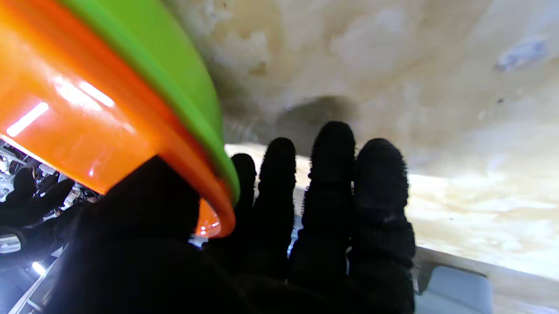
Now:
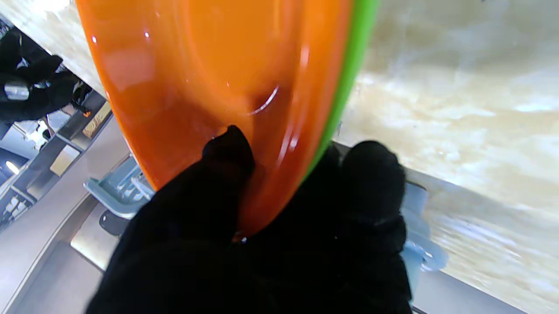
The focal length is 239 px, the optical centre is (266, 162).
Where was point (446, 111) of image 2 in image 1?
[486, 204]
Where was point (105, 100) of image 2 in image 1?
hidden
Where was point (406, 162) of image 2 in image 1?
[452, 251]
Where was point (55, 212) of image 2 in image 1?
out of view
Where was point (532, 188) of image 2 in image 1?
out of view
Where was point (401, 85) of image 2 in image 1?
[420, 183]
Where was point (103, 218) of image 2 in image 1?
out of view
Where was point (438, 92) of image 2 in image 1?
[470, 187]
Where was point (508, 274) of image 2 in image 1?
out of view
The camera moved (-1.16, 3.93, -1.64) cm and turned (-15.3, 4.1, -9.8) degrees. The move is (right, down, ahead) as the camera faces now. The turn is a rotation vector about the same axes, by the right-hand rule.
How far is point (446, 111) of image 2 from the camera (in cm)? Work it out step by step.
In image 1: (486, 204)
Lens distortion: small
With the camera's turn undone = (486, 204) rotated by (15.3, -4.1, 9.8) degrees = (447, 172)
Shift in y = 172 - 111 = 61 px
Pixels from centre = 172 - 162 = 10 px
Depth = (focal length * move down - pixels from centre * move ahead) / shift = (239 * 3.93 - 10 * (-1.64)) / 61 = (939.27 - (-16.4)) / 61 = 955.67 / 61 = 15.7 cm
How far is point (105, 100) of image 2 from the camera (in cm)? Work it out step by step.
In image 1: hidden, so can't triangulate
Estimated depth ~ 95.6 cm
